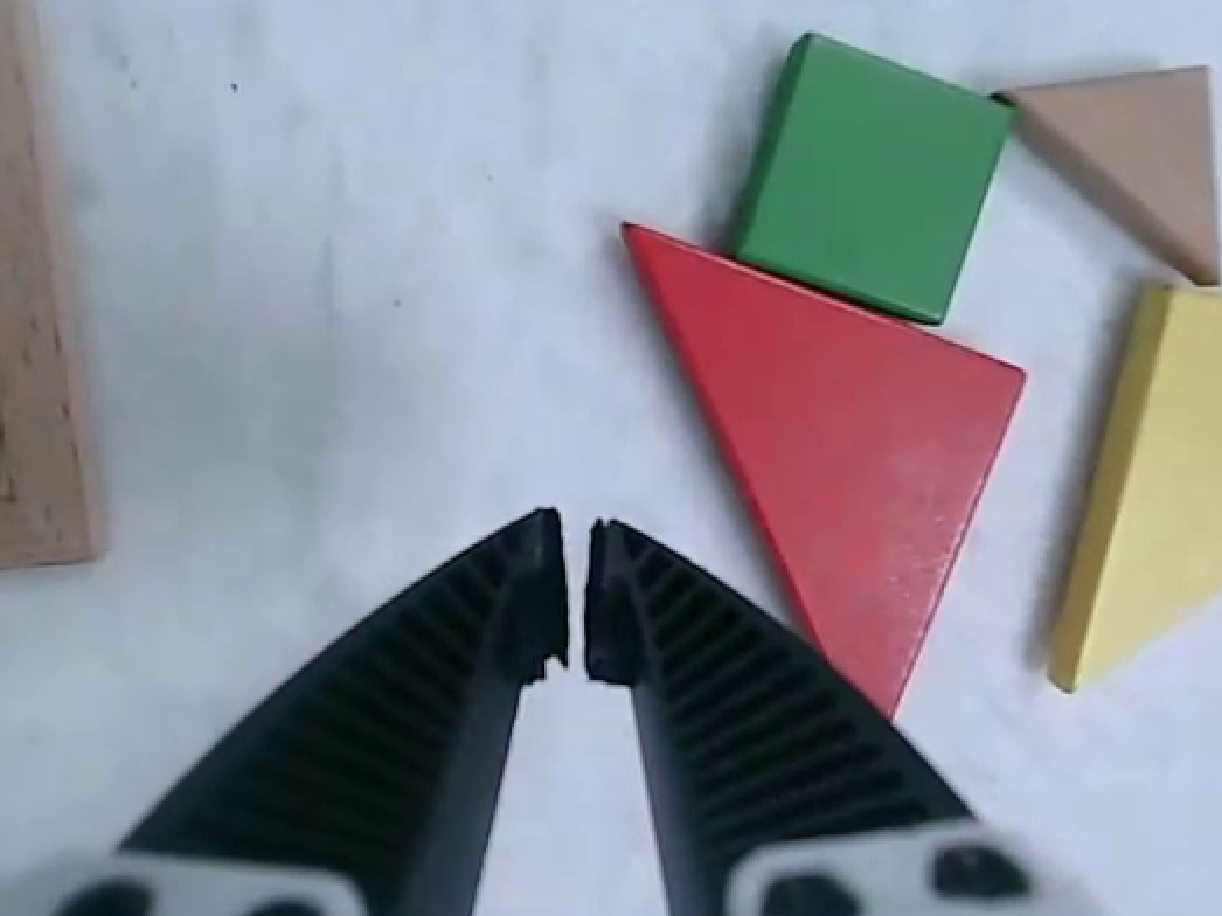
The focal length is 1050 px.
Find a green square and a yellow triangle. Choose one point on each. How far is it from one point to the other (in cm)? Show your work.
Green square: at (872, 176), depth ≈ 16.1 cm
Yellow triangle: at (1211, 447), depth ≈ 17.4 cm
Difference in the image plane ≈ 7.2 cm
Depth difference = 17.4 - 16.1 = 1.3 cm
Distance = √(difference in the image plane² + depth difference²) = √(7.2² + 1.3²) = 7.3 cm
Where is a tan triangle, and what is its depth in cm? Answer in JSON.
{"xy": [1141, 141], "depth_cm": 16.7}
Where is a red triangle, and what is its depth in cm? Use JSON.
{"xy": [849, 433], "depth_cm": 16.5}
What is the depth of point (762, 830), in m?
0.08
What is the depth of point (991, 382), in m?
0.17
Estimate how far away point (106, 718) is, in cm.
16.8
